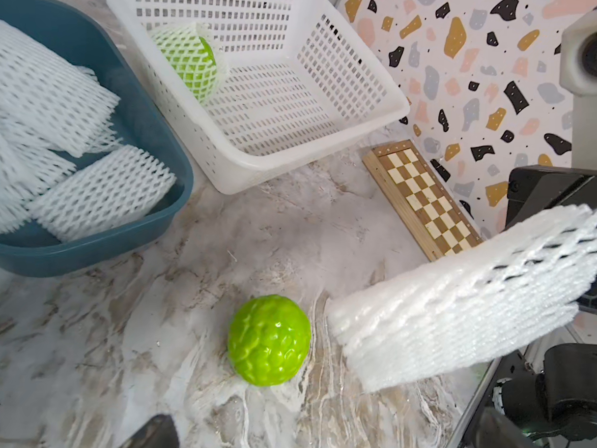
1. Tell me how wide the fruit at (x=270, y=329) is. Measure in millimeters. Reply in plain English.
It measures about 69 mm.
2. Give the depth of the fruit at (x=270, y=329) relative to the camera. Measure in millimeters. Reply in plain English.
The camera is 272 mm from the fruit at (x=270, y=329).
3. How distant is the white basket at (x=309, y=91) from the fruit at (x=270, y=329) in millimeters? Reply in plain English.
Straight line: 426 mm.
